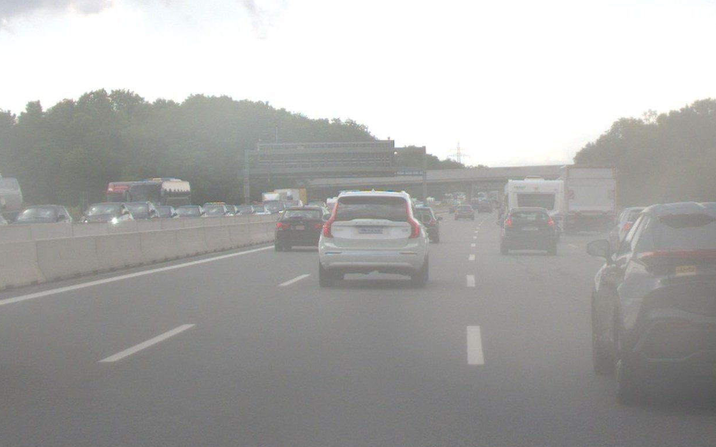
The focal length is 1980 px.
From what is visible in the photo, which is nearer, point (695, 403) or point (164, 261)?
point (695, 403)

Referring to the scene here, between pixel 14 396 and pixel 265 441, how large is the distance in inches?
146

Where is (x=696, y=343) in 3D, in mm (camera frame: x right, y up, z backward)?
(2188, -773, -12789)

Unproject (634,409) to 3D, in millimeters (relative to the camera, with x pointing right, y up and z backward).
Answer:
(1833, -1221, -13094)

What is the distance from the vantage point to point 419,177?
3393 cm

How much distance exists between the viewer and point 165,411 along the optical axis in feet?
49.4

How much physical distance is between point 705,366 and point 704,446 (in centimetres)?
53

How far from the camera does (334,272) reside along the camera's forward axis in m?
34.1

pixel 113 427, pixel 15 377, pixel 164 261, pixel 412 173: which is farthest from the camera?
pixel 164 261

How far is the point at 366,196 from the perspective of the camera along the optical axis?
34.2 m

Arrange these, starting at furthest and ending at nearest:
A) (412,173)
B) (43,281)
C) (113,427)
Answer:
(43,281) → (412,173) → (113,427)

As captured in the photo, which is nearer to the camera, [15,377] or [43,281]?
[15,377]

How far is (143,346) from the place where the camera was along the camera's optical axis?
70.6ft

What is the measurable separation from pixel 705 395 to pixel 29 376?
7.00 meters

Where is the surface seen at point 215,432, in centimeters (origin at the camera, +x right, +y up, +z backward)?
(-95, -139, -1324)

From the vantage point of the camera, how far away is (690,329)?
13025 mm

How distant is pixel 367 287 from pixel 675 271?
20.9 meters

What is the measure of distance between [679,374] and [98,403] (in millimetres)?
4634

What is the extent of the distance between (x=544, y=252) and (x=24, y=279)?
25.8m

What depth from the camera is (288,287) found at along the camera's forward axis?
112 ft

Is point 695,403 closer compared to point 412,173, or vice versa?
point 695,403

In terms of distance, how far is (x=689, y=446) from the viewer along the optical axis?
12.7m

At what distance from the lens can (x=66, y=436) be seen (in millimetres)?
12986
